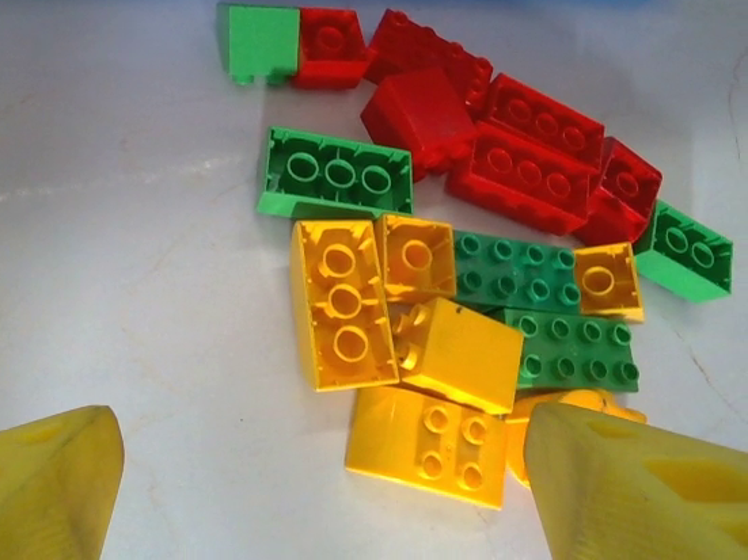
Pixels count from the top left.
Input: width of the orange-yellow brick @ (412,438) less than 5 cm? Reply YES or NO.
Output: YES.
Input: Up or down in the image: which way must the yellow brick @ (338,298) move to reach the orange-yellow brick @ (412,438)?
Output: Down.
